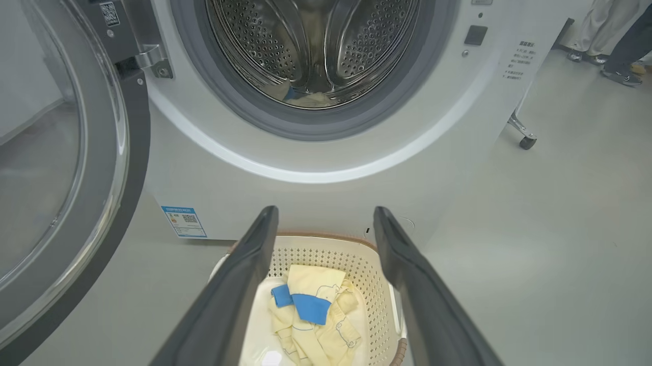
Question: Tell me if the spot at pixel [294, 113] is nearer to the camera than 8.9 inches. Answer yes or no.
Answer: no

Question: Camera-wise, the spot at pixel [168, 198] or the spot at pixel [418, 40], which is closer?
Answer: spot at pixel [418, 40]

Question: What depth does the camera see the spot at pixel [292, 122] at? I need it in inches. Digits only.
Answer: 14.6

